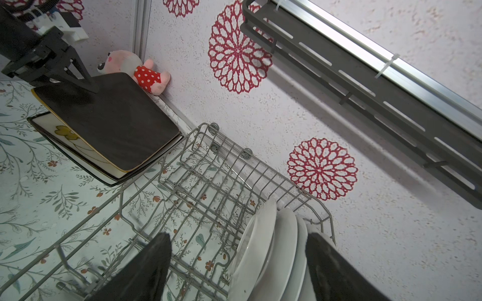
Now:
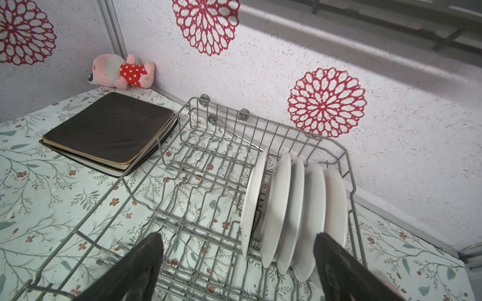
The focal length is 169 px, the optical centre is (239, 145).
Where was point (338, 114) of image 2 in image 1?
[331, 181]
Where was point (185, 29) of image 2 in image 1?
[214, 61]
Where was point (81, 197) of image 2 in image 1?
[55, 196]
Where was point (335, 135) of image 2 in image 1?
[323, 198]
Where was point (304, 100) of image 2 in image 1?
[304, 159]
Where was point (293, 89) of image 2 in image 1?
[297, 146]
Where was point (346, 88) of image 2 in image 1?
[342, 162]
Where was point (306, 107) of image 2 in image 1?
[304, 166]
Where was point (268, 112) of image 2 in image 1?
[269, 158]
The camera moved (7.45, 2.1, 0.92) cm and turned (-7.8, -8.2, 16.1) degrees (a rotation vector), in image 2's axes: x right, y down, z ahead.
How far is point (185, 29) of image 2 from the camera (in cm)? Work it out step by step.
Match in image 1: (214, 61)
Lens distortion: small, but non-square pixels can throw off triangulation
Depth ≈ 47.6 cm
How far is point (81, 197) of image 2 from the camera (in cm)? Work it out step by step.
Match in image 1: (55, 196)
Lens distortion: small
With the camera's turn undone = (55, 196) rotated by (7.8, 8.2, -16.1) degrees = (121, 205)
Disparity in x = 121 − 81 = 40 px
Pixels from centre = 121 − 239 = -118 px
Depth = (focal length × move right − pixels from centre × move ahead) / disparity = (169 × 7.45 − (-118) × 0.92) / 40 = (1259.05 − (-108.56)) / 40 = 1367.61 / 40 = 34.2 cm
